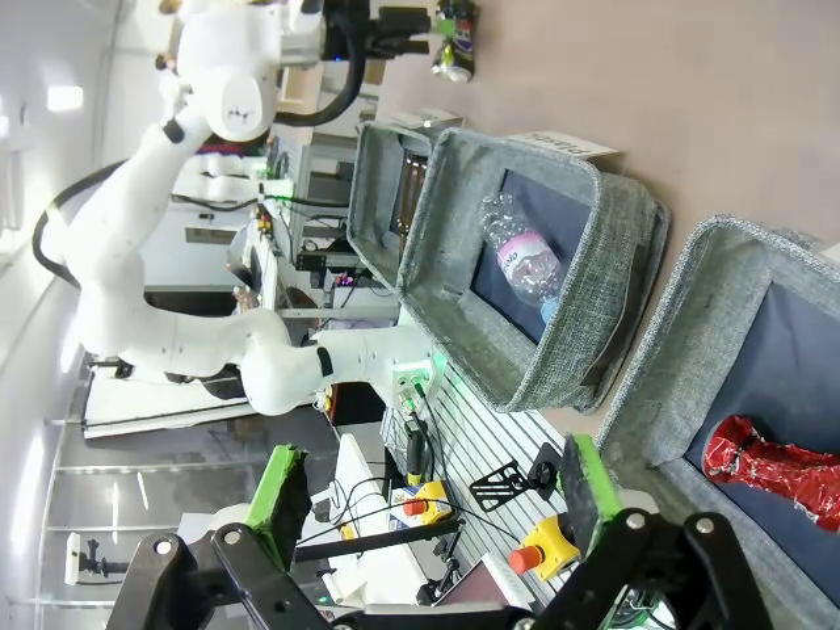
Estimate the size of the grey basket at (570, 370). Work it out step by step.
True size: about 22.5 cm
Edges: (490, 405), (561, 154)
Apparent size = sqrt((561 - 490)^2 + (405 - 154)^2) = 261 px
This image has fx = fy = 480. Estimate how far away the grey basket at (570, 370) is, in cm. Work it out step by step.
Distance = focal length * true size / apparent size = 480 * 22.5 / 261 = 41.4 cm
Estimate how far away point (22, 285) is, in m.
2.42
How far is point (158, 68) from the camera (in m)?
3.74
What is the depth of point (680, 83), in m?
0.33
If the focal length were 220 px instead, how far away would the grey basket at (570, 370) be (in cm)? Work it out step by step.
Distance = focal length * true size / apparent size = 220 * 22.5 / 261 = 19.0 cm
